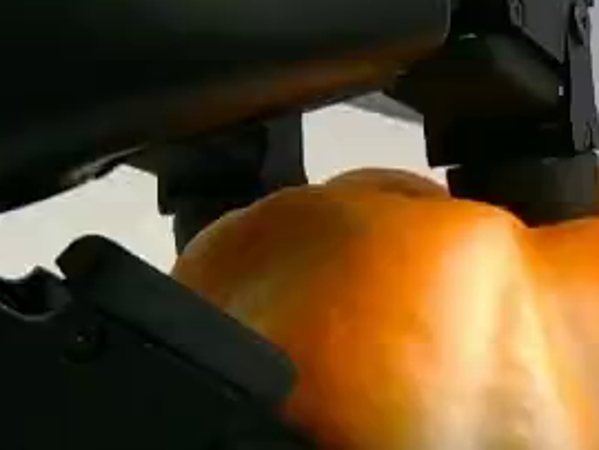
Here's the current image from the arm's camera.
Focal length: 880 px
If I'm looking through this camera, how far away is pixel column 3, row 229? Spell it out.
thirty-two centimetres

If I'm looking through this camera, how far away is pixel column 380, row 142? Spell it out.
forty-two centimetres

If I'm looking through this camera, how far away is pixel column 158, row 256? Spell it out.
thirty-three centimetres

If I'm looking through this camera, how far away is pixel column 136, row 249? Spell it out.
thirty-three centimetres

Measure how far pixel column 158, row 256 and pixel column 3, row 229 are from each other. Spell it out.
five centimetres

